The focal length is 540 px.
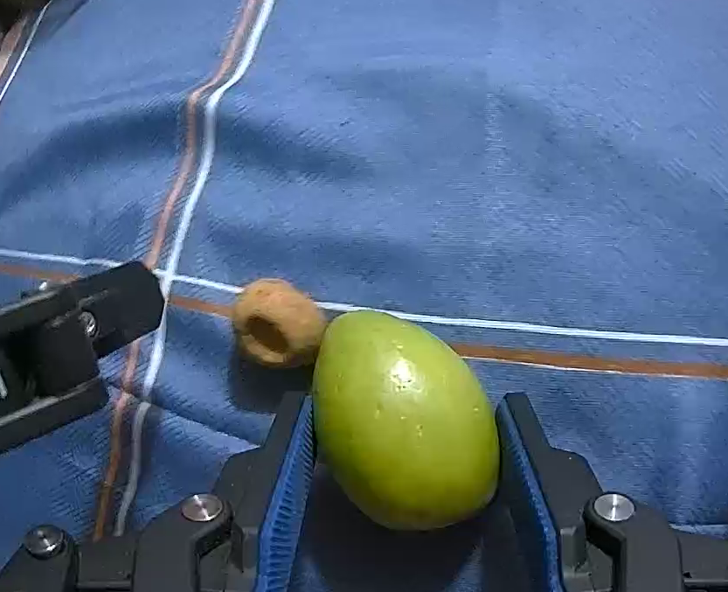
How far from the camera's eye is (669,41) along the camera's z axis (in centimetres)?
13.4

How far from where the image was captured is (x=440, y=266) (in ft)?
0.465

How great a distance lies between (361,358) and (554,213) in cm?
6.6

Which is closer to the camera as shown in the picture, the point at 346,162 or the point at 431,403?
the point at 431,403

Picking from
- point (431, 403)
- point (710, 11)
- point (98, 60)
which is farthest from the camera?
point (98, 60)

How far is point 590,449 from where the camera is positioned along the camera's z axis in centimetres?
11.7

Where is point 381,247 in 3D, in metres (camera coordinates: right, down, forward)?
(0.005, -0.014, 0.149)

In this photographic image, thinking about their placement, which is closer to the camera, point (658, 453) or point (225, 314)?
point (658, 453)

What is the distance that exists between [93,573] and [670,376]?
0.127m

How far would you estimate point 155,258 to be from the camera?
17.5 cm

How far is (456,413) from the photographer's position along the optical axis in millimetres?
104

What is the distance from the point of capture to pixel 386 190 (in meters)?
0.154

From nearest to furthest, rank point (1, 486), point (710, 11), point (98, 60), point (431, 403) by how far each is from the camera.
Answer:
point (431, 403), point (710, 11), point (1, 486), point (98, 60)

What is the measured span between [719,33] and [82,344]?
19.1cm

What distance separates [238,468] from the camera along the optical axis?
0.094 metres

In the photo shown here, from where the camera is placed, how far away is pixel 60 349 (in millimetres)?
81

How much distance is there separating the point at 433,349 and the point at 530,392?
32mm

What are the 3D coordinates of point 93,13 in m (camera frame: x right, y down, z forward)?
(-0.159, -0.159, 0.249)

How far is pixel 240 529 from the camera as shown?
0.251 feet

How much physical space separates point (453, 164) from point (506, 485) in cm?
8.9

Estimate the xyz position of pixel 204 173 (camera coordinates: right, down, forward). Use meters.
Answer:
(-0.056, -0.042, 0.180)

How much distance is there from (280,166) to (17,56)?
0.831 feet

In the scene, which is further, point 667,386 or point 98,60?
point 98,60
